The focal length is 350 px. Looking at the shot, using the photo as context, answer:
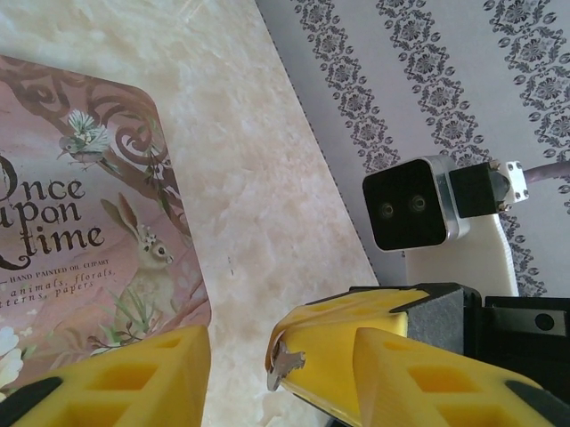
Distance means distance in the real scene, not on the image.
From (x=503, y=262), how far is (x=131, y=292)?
0.629ft

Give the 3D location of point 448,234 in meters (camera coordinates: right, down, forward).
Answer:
(0.076, 0.008, 0.156)

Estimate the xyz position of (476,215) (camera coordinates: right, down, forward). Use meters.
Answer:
(0.089, 0.000, 0.156)

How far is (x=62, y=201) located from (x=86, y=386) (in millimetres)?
154

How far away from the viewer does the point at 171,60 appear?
0.410 metres

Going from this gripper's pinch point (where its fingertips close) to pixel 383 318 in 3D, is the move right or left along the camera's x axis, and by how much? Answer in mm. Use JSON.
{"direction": "right", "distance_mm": 31}

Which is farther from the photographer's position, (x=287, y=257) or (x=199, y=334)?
(x=287, y=257)

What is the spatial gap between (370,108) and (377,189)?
0.508 metres

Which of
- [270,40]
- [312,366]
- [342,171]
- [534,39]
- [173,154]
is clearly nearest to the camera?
[312,366]

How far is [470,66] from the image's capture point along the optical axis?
54.4 centimetres

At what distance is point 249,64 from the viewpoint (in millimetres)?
543

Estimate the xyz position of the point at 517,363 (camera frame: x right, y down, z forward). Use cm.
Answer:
(9.0, 5.5, 13.1)

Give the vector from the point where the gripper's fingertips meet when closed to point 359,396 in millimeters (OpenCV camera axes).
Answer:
(20, 11, -5)

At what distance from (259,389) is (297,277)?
0.153 meters

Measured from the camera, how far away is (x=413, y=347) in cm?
7.8

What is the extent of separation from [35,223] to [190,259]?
0.303ft

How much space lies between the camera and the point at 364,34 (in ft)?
2.007

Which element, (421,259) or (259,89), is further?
(259,89)

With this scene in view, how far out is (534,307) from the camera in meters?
0.133

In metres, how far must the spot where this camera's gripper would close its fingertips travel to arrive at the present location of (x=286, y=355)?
0.016

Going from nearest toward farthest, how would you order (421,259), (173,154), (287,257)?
(421,259) < (173,154) < (287,257)

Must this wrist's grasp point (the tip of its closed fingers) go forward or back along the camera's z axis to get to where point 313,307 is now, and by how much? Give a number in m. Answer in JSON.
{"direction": "forward", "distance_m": 0.043}

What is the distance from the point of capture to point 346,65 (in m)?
0.642

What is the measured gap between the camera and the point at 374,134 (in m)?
0.649

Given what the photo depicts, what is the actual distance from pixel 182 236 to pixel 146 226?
0.086 feet

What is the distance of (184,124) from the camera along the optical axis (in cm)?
39.4

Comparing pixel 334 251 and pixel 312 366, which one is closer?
pixel 312 366
